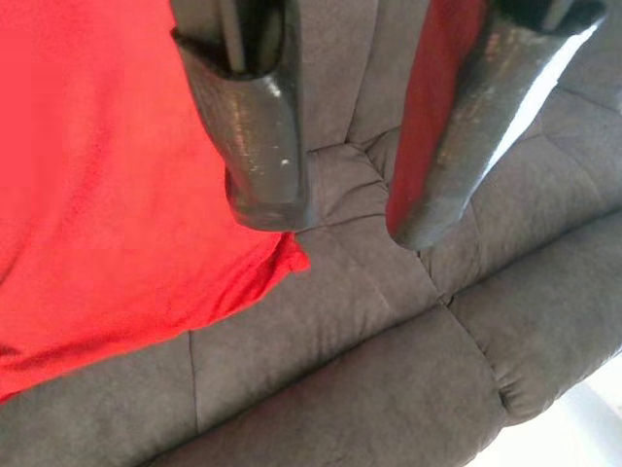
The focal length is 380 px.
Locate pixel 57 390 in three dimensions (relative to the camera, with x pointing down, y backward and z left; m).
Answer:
(0.174, -0.434, 0.294)

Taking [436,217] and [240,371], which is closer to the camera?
[436,217]

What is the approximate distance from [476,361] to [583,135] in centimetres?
56.4

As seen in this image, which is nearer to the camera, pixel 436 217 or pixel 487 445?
pixel 436 217

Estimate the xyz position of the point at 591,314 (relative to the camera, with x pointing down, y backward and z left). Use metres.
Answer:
(0.126, -0.630, -0.459)

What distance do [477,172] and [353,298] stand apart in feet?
1.726

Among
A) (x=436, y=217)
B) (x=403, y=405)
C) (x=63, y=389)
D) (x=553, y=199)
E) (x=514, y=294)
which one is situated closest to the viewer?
(x=436, y=217)

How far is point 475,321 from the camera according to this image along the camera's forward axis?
618 millimetres

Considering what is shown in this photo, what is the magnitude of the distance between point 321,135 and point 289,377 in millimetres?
381

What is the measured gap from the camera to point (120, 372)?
18.00 inches

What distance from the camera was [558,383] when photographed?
600 millimetres

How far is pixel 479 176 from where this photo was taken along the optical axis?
2.74 inches

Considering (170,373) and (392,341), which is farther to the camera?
(392,341)

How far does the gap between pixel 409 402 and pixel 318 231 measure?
0.910ft

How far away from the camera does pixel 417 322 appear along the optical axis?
23.85 inches

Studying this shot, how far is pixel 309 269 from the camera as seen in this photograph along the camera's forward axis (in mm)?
574

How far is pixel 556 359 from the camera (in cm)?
59.8

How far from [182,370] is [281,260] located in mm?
186

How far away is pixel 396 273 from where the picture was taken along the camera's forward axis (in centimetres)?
62.3

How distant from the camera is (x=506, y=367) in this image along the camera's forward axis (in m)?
0.587

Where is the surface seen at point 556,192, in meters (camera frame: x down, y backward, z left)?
(-0.091, -0.746, -0.475)

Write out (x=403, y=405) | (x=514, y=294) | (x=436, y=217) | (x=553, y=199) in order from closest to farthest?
(x=436, y=217), (x=403, y=405), (x=514, y=294), (x=553, y=199)

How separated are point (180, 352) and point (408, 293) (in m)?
0.355
